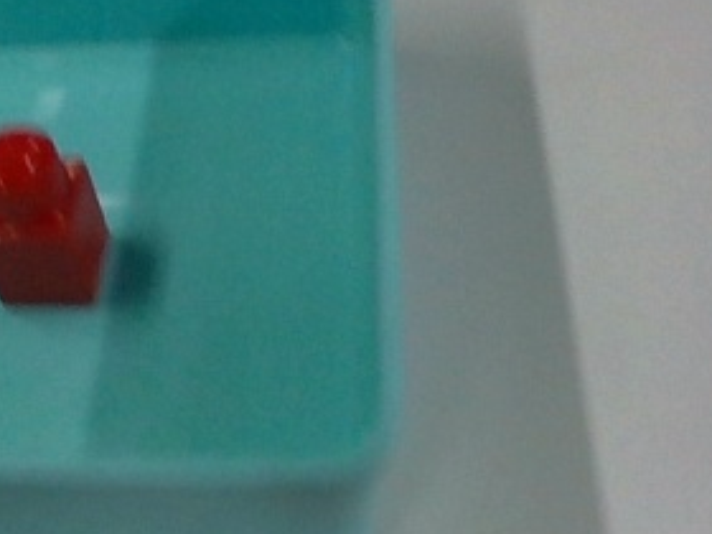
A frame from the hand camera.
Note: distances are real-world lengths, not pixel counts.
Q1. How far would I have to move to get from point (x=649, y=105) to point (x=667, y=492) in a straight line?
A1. 15.0 cm.

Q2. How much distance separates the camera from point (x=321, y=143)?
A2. 35.6 cm.

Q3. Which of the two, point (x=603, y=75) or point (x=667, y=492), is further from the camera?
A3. Point (x=603, y=75).

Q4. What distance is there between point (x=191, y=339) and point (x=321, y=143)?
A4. 8.9 cm.

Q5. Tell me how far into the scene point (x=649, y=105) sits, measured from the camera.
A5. 37.8 cm.

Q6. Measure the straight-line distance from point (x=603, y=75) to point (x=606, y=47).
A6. 1.5 cm.

